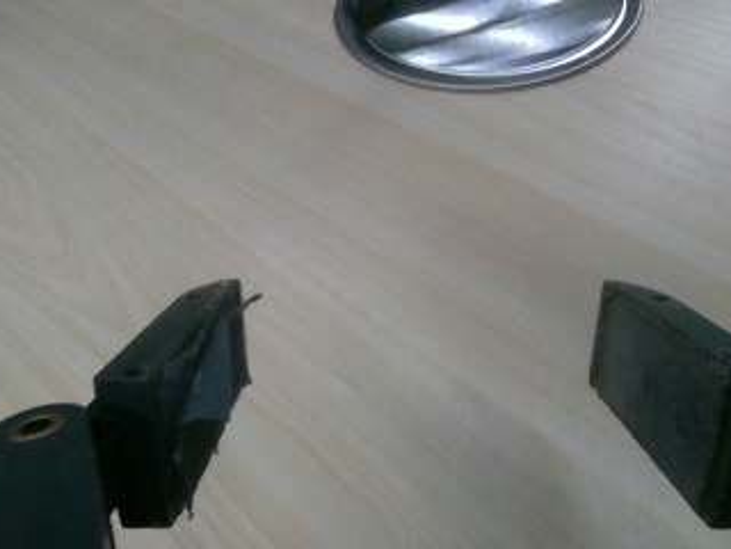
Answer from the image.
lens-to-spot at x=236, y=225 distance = 18.6 centimetres.
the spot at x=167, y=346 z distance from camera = 7.2 centimetres.
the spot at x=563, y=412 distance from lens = 13.4 centimetres.
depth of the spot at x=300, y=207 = 18.7 centimetres.
